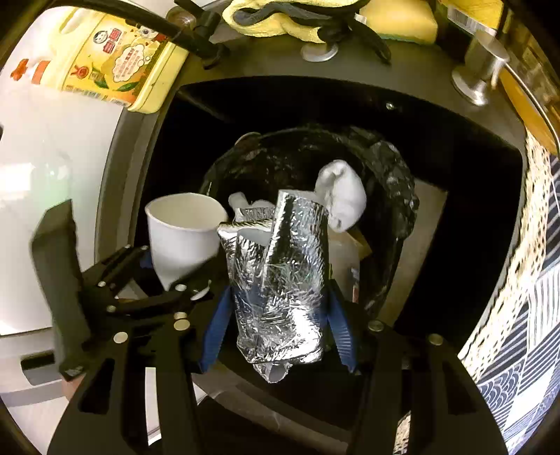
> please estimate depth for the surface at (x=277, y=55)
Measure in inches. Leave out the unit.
6.4
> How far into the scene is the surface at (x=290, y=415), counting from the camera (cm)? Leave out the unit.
16.7
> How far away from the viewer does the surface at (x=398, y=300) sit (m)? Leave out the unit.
0.279
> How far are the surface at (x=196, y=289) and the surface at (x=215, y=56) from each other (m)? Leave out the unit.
0.261
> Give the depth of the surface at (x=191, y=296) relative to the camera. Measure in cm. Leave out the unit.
14.9
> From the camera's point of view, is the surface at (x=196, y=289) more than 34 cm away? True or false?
false
